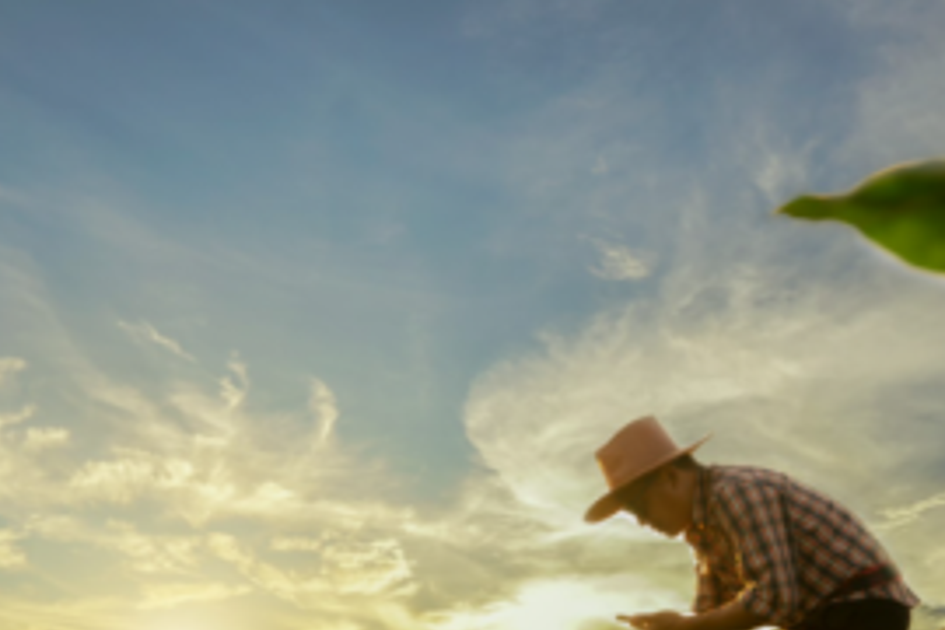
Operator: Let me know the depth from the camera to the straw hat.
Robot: About 3.18 m
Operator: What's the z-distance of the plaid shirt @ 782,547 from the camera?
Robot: About 2.69 m
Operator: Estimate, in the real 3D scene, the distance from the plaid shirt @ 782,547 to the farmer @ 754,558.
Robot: About 0.07 m
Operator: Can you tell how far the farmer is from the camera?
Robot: About 2.68 m
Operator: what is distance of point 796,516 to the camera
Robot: About 2.80 m
